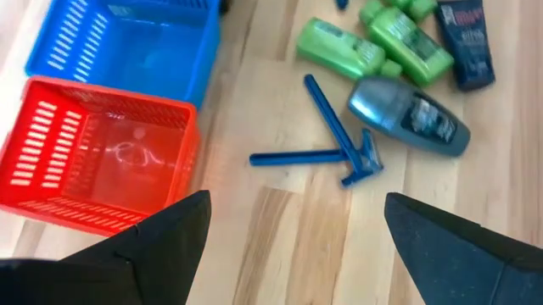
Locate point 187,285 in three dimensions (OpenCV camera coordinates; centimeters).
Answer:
(-2.7, 4.1, 8.7)

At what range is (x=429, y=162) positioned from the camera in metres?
0.254

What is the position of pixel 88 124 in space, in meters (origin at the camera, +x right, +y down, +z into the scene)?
(-0.191, -0.031, 0.280)

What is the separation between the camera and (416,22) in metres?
0.276

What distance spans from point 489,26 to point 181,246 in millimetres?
352

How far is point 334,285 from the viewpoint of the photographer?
240 mm

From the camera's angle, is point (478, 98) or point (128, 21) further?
point (128, 21)

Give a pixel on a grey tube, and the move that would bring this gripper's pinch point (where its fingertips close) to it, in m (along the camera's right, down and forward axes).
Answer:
[407, 114], offset (0.101, -0.052, 0.117)

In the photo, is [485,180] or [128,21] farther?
[128,21]

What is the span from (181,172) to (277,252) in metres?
0.112

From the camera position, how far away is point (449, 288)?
0.074m

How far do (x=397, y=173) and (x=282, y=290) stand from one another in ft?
0.490

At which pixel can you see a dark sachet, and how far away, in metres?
[466, 34], 0.257 metres

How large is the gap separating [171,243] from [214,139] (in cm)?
20.4

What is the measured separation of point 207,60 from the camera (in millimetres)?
255

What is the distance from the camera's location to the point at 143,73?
0.287 meters

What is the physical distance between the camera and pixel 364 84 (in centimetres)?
23.5

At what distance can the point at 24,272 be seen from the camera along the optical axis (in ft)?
0.117
